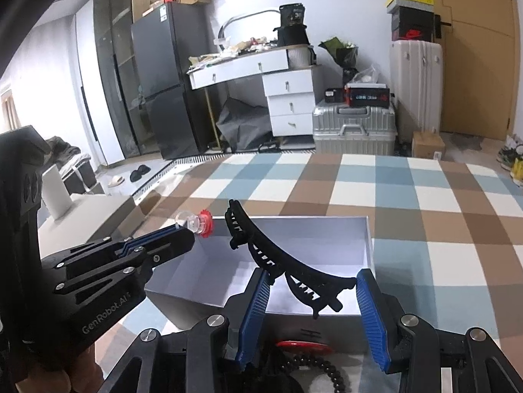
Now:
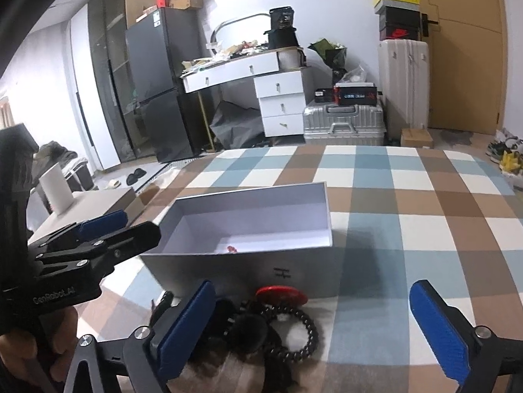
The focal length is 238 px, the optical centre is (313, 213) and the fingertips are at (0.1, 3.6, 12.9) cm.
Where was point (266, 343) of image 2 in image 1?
out of view
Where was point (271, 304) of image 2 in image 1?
[293, 354]
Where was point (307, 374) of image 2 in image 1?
out of view
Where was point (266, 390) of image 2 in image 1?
out of view
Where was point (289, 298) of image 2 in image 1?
[314, 351]
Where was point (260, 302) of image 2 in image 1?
[281, 351]
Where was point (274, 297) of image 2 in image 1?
[298, 349]
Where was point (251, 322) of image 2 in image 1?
[273, 382]
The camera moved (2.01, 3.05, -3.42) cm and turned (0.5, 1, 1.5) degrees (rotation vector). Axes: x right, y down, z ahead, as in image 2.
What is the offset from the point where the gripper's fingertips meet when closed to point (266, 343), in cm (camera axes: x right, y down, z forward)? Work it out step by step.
In image 1: out of view, so can't triangulate
Estimated depth ≈ 15.4 cm
Right of the camera ≈ -3.5 cm
Down from the camera ≈ 9.5 cm
From the fingertips = (right, down, depth) - fingertips = (-3.5, 9.5, 15.4) - (0.1, 3.6, 12.9) = (-3.6, 5.9, 2.5) cm
Between the fingers? no
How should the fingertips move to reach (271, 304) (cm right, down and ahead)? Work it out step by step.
In image 1: (293, 354)
Lens distortion: too large to triangulate
Estimated depth ≈ 18.9 cm
Right of the camera ≈ -3.6 cm
Down from the camera ≈ 7.7 cm
From the fingertips = (right, down, depth) - fingertips = (-3.6, 7.7, 18.9) - (0.1, 3.6, 12.9) = (-3.7, 4.1, 6.0) cm
Between the fingers? no
